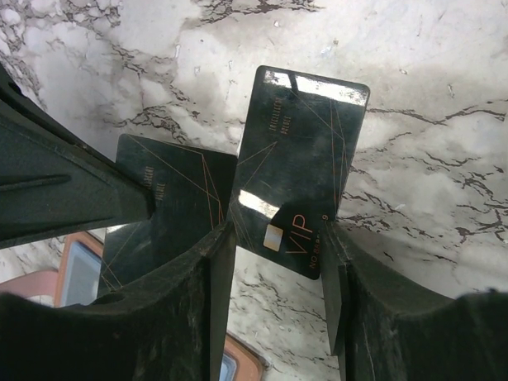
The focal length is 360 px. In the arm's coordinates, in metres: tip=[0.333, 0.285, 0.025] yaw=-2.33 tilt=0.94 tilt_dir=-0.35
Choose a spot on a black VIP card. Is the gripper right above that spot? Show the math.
Black VIP card: pixel (307, 107)
Going straight down, the gripper lands at: (292, 224)
Gap right in the picture ~ 0.009 m
Gap up in the picture ~ 0.051 m
Picture right, in the arm's axes = (cos(yaw), sin(yaw)) = (cos(-2.33), sin(-2.33)) = (-0.688, -0.725)
Picture up, in the arm's axes = (-sin(yaw), cos(yaw)) = (0.725, -0.688)
Move = gap right * picture right + gap up * picture up = 0.009 * (-0.688, -0.725) + 0.051 * (0.725, -0.688) = (0.031, -0.042) m
Goal = tip + move = (0.333, 0.285) + (0.031, -0.042) = (0.364, 0.243) m
Length of the move = sqrt(0.031**2 + (-0.042)**2) = 0.052 m
Lined up (within 0.02 m)? 0.052 >= 0.02, so no
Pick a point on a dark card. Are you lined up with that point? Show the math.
Dark card: pixel (185, 173)
Going straight down, the gripper lands at: (292, 224)
Gap right in the picture ~ -0.048 m
Gap up in the picture ~ 0.023 m
Picture right, in the arm's axes = (cos(yaw), sin(yaw)) = (cos(-2.33), sin(-2.33)) = (-0.688, -0.725)
Picture up, in the arm's axes = (-sin(yaw), cos(yaw)) = (0.725, -0.688)
Move = gap right * picture right + gap up * picture up = -0.048 * (-0.688, -0.725) + 0.023 * (0.725, -0.688) = (0.050, 0.019) m
Goal = tip + move = (0.333, 0.285) + (0.050, 0.019) = (0.383, 0.304) m
Length of the move = sqrt(0.050**2 + 0.019**2) = 0.053 m
Lined up (within 0.02 m)? 0.053 >= 0.02, so no
